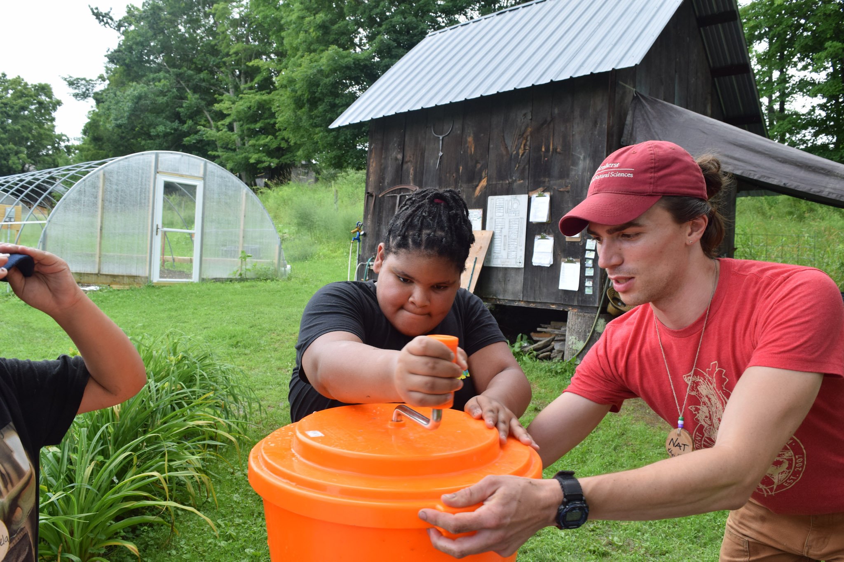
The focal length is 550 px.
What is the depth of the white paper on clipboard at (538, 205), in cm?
670.7
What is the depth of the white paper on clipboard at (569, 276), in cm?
641.8
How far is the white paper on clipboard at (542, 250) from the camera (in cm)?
669.9
